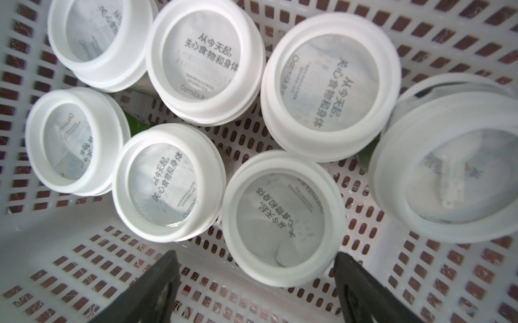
[INFO] left/right shift for the yogurt jar at column 76, row 128: Left 5 in.
